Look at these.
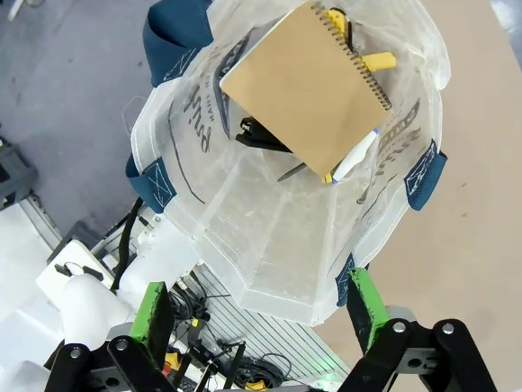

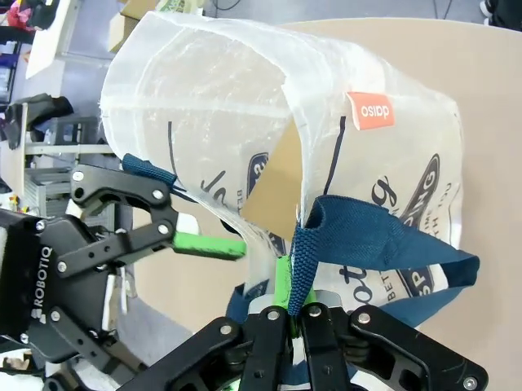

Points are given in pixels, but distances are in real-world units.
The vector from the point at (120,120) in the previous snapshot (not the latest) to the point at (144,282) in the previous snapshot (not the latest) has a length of 124.8 centimeters.
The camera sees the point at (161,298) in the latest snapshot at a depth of 63.0 centimeters.
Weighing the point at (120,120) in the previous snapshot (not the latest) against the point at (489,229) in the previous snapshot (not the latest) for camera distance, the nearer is the point at (489,229) in the previous snapshot (not the latest).
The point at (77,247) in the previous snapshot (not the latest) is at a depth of 95.3 centimeters.
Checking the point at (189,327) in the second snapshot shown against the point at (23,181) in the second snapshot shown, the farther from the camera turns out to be the point at (23,181) in the second snapshot shown.
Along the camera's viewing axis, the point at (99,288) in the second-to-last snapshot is 55.1 centimeters out.
